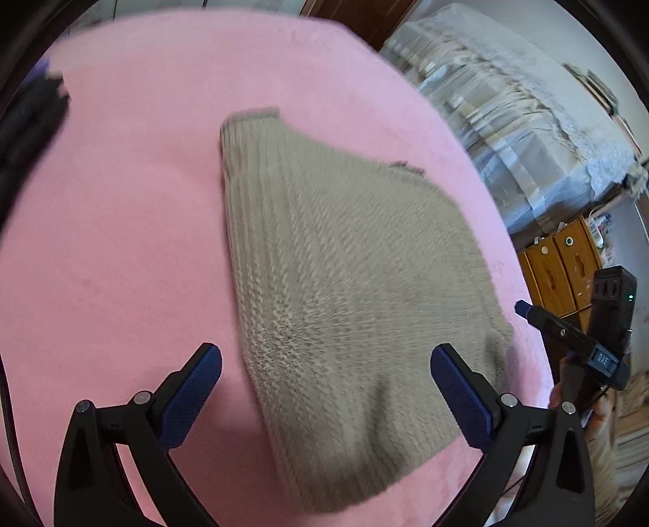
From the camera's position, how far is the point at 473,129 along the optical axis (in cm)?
83.9

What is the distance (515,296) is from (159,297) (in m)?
0.509

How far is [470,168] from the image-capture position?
464 mm

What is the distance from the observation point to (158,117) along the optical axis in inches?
8.40

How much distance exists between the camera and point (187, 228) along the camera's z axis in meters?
0.187

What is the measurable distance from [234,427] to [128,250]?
0.527ft

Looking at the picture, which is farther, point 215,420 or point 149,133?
point 149,133

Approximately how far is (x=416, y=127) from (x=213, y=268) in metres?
0.474

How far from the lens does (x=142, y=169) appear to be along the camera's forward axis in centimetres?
18.5

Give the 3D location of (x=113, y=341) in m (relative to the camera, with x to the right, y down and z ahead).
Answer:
(-0.155, 0.049, 0.130)

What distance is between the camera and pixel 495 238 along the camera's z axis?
390mm

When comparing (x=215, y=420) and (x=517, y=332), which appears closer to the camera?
(x=215, y=420)

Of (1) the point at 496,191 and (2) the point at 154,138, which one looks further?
(1) the point at 496,191

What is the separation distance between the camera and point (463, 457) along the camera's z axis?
194 millimetres

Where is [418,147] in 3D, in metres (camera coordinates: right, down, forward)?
(0.172, -0.230, 0.387)

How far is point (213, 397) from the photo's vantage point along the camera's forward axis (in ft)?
0.478

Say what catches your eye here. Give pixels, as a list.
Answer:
- wooden cabinet [563,266]

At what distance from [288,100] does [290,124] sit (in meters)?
0.071
